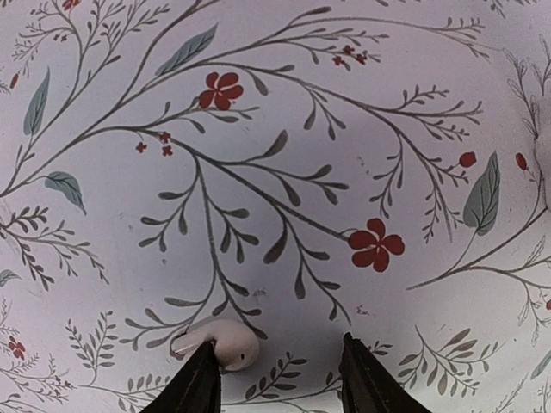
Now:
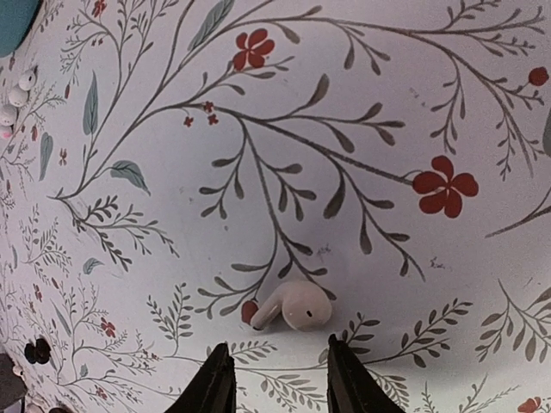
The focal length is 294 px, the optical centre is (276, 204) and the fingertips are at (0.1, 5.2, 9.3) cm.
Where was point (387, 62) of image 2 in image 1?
[343, 130]
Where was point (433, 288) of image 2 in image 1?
[358, 332]
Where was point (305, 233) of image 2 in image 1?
[243, 275]
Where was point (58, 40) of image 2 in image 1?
[19, 21]
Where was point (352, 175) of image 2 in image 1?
[295, 227]
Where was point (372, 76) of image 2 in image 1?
[327, 140]
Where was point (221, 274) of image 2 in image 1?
[152, 306]
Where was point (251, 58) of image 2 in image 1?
[218, 99]
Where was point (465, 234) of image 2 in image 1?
[389, 286]
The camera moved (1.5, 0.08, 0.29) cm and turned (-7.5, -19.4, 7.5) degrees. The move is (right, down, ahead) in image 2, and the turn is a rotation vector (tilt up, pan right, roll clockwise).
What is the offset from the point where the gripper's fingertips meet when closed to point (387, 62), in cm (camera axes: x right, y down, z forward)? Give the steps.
Match in image 1: (343, 130)
Lens distortion: too large to triangulate
Depth by eye ≈ 7.6 cm
Right of the camera ≈ 3.3 cm
Down from the camera ≈ -4.2 cm
From the fingertips = (right, down, depth) − fingertips = (3.3, -4.2, 7.6) − (0.1, 5.2, 9.3) = (3.2, -9.4, -1.7) cm
If I closed now, would that point be between the fingertips? no
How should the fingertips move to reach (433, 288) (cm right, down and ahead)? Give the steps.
Match in image 1: (358, 332)
Lens distortion: too large to triangulate
Depth by eye ≈ 8.0 cm
Right of the camera ≈ 4.9 cm
Down from the camera ≈ 2.6 cm
From the fingertips = (right, down, depth) − fingertips = (4.9, 2.6, 8.0) − (0.1, 5.2, 9.3) = (4.8, -2.6, -1.3) cm
If I closed now, would that point be between the fingertips? no
